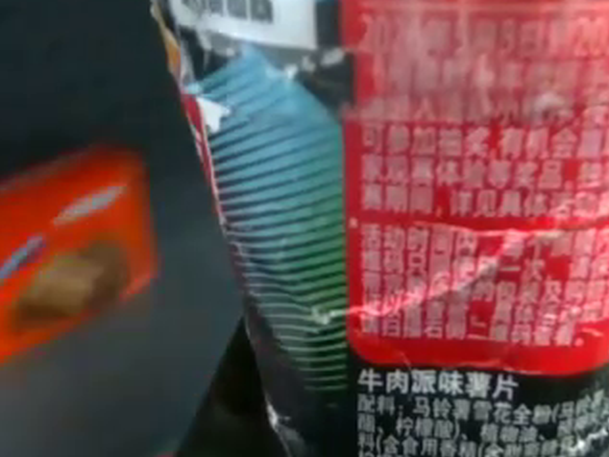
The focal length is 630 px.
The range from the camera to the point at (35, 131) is 16 inches.
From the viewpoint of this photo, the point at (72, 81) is 16 inches away.
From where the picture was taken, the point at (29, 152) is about 16 inches away.
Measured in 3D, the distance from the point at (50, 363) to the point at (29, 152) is 5 inches.
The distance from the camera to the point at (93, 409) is 15 inches.
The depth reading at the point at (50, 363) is 16 inches.
